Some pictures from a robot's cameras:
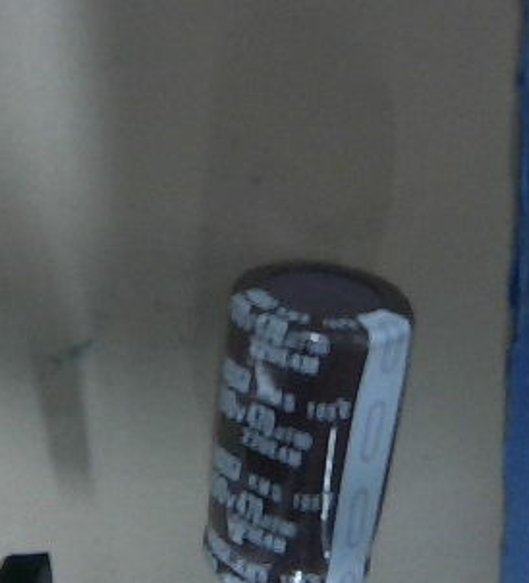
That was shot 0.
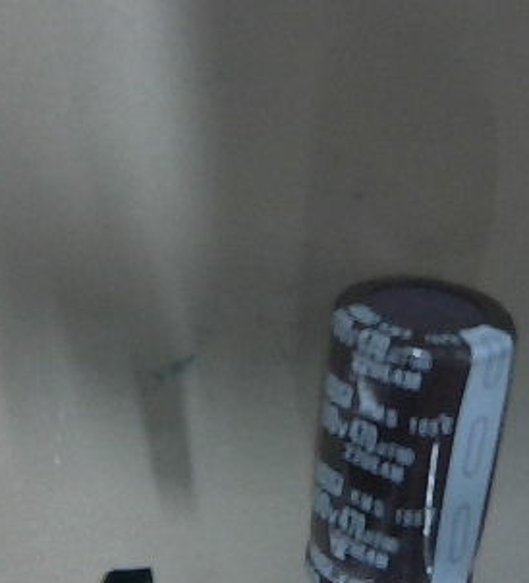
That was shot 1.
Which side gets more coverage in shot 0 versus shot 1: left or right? right
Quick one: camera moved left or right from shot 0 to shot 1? left
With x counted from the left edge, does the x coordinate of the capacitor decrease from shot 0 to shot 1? no
